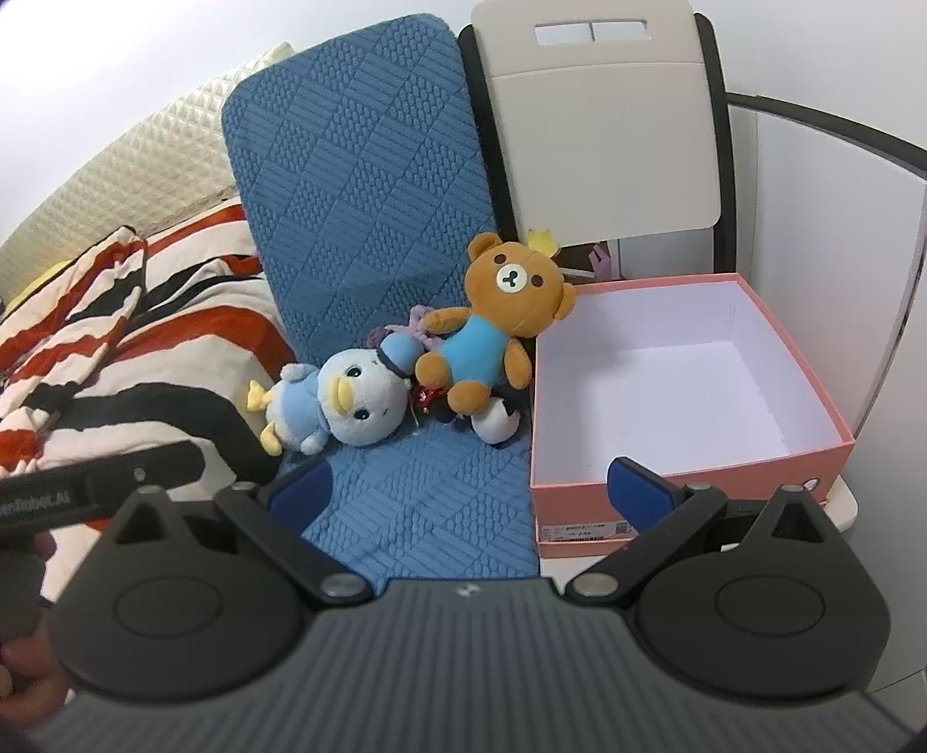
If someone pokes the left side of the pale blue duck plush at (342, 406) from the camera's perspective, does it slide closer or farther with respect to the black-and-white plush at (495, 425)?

closer

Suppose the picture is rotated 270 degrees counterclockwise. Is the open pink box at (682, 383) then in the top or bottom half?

bottom

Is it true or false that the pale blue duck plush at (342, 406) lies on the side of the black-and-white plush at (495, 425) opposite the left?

false

